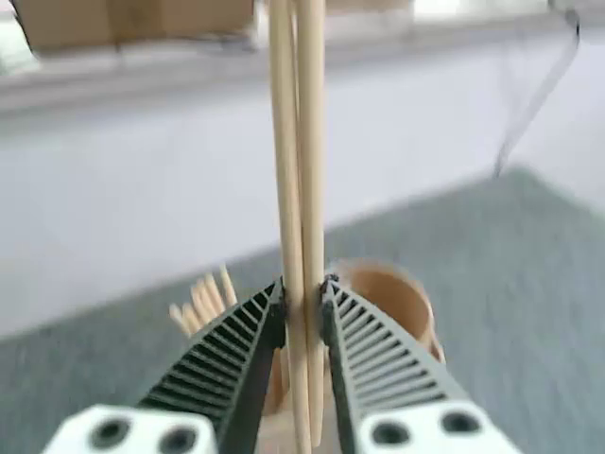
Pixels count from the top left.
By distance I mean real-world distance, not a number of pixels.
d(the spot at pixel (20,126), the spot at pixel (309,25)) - 34.8 cm.
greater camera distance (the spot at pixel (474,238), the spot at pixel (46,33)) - The spot at pixel (474,238).
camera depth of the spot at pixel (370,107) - 52.1 cm.
